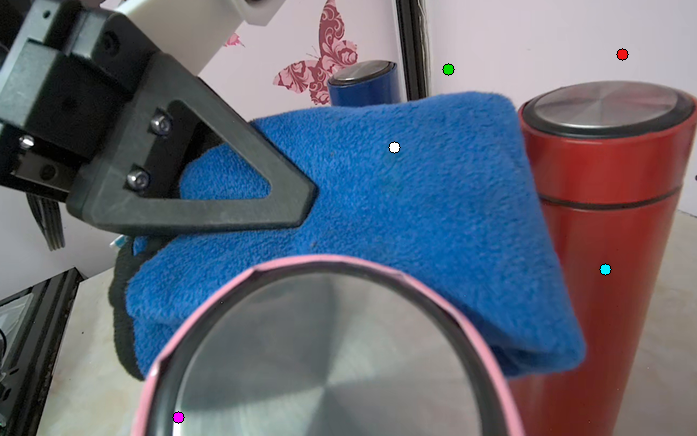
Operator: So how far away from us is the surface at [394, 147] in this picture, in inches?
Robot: 5.1 inches
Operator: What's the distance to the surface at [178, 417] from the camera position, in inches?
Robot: 2.7 inches
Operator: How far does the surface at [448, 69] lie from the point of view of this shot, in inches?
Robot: 27.6 inches
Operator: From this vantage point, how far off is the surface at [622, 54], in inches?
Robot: 17.7 inches
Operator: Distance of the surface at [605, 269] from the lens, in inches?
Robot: 7.4 inches
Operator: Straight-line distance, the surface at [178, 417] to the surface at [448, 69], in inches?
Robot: 28.8 inches
